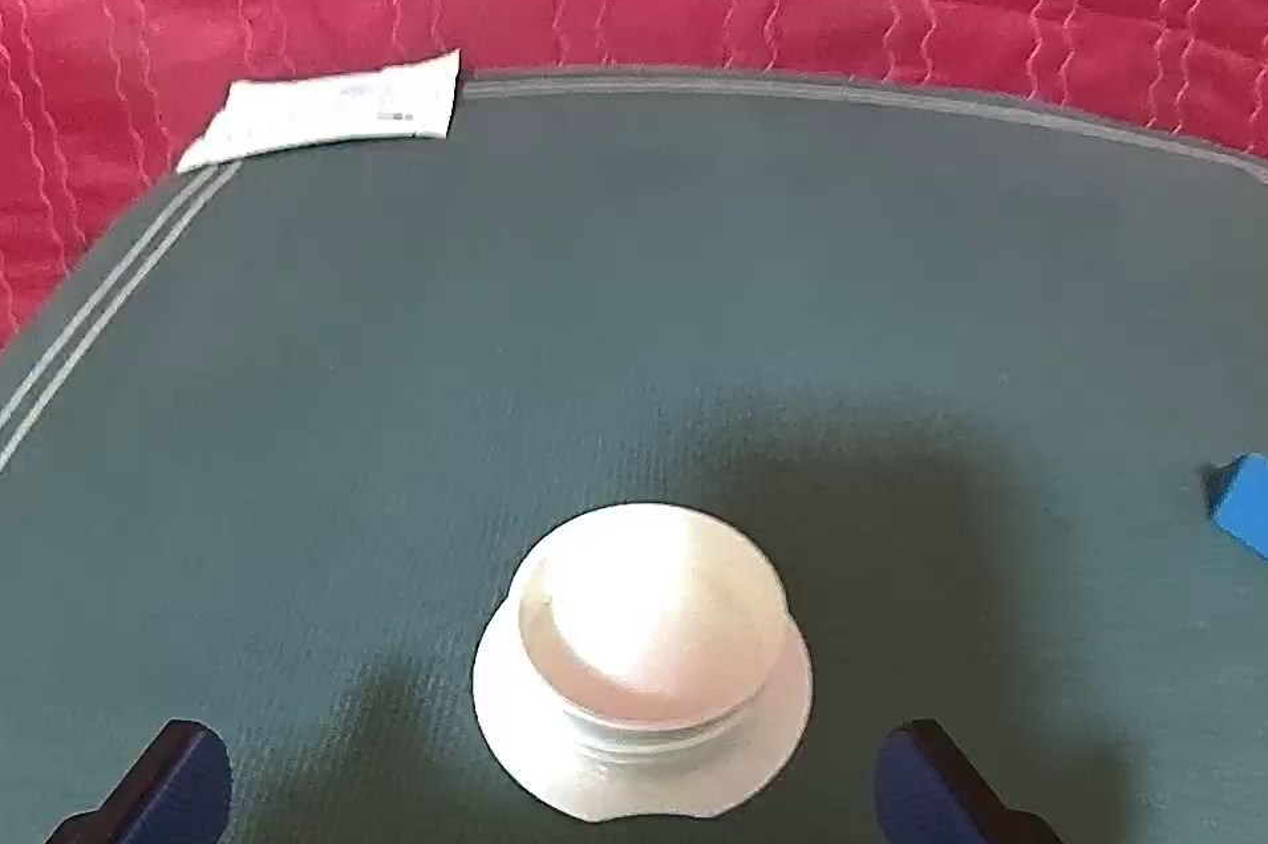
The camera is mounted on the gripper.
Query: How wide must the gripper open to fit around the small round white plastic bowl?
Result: 66 millimetres.
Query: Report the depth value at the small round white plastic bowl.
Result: 136 millimetres.
